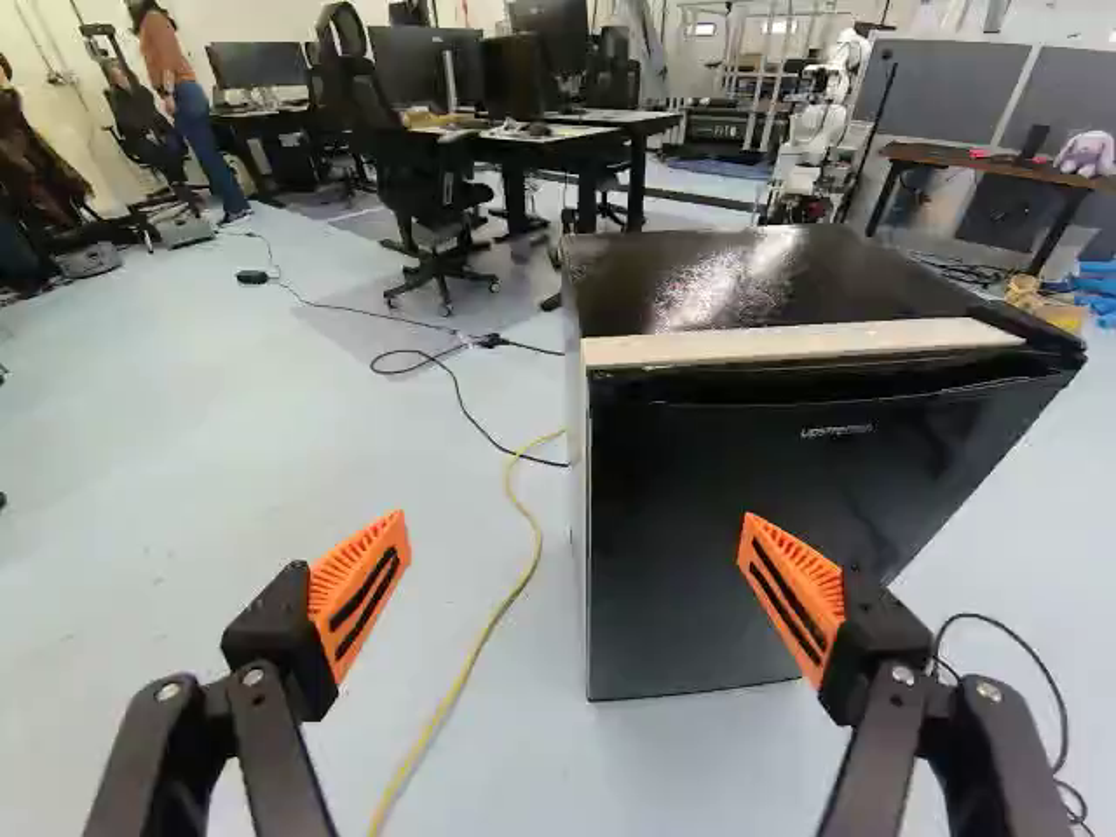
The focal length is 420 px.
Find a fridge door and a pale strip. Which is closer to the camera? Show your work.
Fridge door: at (698, 506), depth ≈ 44.7 cm
Pale strip: at (802, 342), depth ≈ 38.3 cm
Comparison: 38.3 < 44.7
Closer to the camera: pale strip
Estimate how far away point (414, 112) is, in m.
1.83
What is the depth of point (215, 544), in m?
1.17
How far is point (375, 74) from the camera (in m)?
1.39
